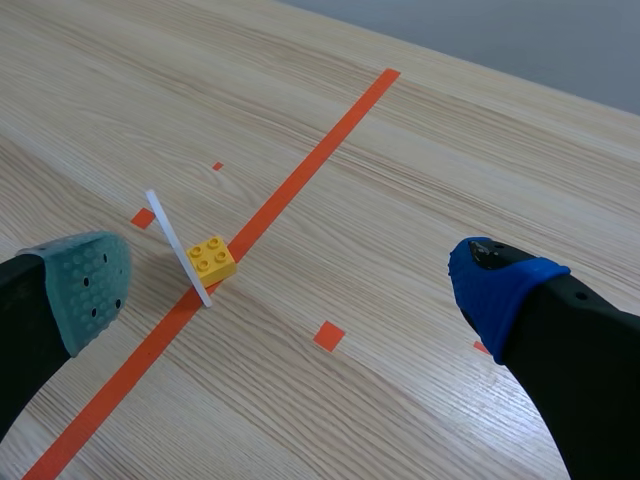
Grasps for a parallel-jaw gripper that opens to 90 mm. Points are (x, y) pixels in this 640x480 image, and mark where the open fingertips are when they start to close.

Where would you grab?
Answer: [[159, 251], [194, 236]]

